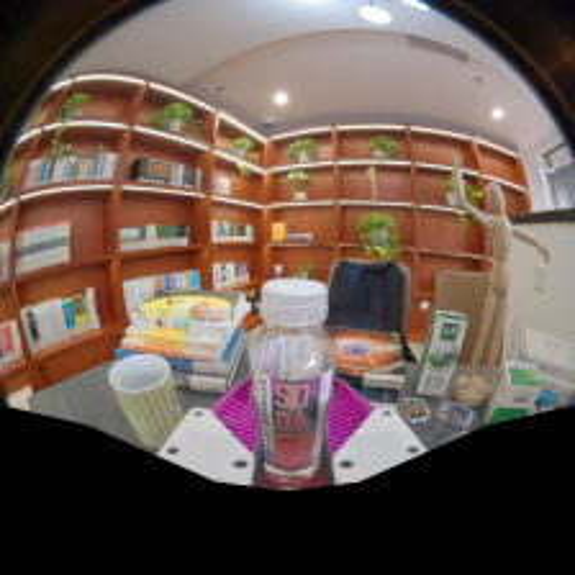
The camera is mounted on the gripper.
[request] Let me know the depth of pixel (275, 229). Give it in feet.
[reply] I'd estimate 7.9 ft.
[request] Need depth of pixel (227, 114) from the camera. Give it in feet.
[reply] Roughly 5.3 ft from the viewpoint.
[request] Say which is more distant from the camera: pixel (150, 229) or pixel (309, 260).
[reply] Probably pixel (309, 260).
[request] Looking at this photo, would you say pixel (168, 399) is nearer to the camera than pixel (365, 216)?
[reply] yep
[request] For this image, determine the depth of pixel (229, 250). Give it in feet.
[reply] It's 7.4 ft away.
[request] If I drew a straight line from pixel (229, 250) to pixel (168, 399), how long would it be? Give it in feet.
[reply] It comes to 7.2 ft.
